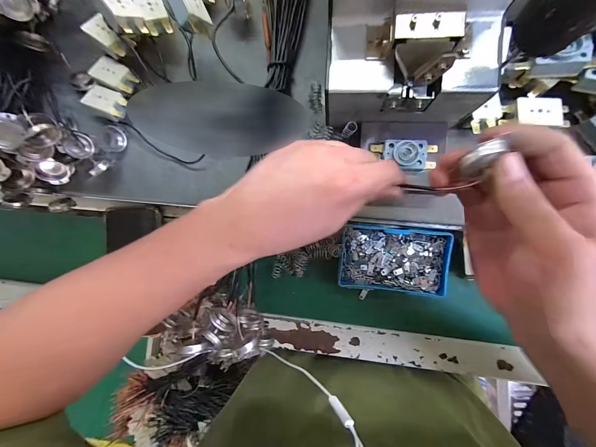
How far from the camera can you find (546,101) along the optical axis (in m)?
0.237

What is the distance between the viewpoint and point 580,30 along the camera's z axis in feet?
0.424

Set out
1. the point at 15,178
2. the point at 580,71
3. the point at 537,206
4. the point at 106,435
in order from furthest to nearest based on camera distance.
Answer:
the point at 106,435
the point at 15,178
the point at 580,71
the point at 537,206

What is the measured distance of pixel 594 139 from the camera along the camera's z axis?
0.797 ft

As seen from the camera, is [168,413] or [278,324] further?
[168,413]

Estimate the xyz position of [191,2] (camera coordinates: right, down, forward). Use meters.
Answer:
(-0.094, -0.195, 0.229)

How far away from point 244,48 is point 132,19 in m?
0.110

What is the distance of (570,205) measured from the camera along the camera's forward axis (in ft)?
0.474

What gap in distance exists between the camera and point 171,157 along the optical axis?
0.999ft

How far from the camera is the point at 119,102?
29.0 cm

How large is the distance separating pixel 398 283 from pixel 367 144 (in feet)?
0.514

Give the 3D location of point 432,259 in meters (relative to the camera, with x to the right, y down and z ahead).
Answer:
(0.150, 0.040, 0.286)

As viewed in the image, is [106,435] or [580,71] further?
[106,435]

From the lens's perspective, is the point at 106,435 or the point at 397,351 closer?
the point at 397,351

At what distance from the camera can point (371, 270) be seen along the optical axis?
0.993 feet

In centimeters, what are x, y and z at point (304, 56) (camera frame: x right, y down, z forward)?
(0.7, -18.2, 28.1)

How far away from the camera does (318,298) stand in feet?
1.119

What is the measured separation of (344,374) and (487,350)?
0.166 m

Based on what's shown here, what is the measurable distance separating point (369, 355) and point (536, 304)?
0.200 meters

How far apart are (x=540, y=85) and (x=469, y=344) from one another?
0.896 ft

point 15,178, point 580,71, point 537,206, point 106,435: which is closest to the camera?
point 537,206

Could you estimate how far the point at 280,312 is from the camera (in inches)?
12.76

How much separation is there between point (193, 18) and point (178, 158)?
0.136 metres
